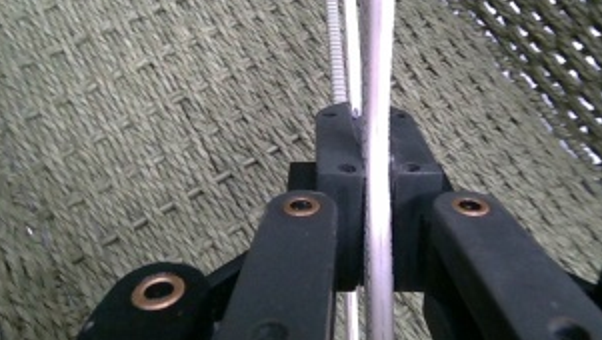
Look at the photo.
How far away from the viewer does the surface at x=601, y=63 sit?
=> I'd estimate 0.191 metres.
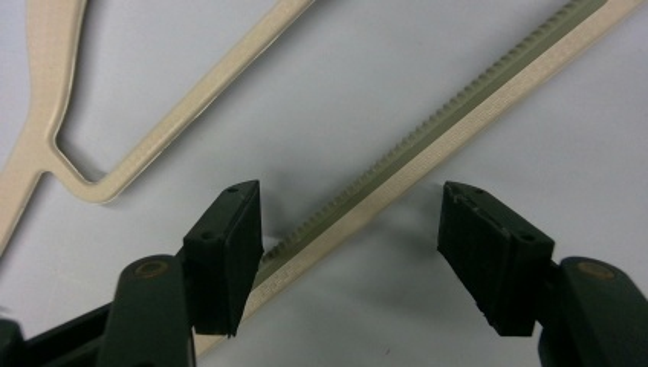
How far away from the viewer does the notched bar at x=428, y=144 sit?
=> I'd estimate 0.102 metres.
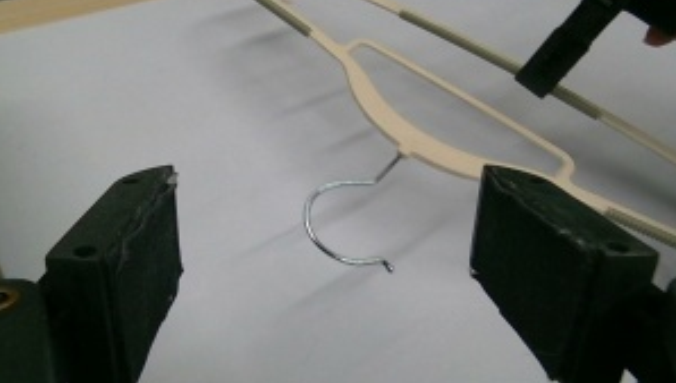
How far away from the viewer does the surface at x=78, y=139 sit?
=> I'd estimate 0.311 metres.
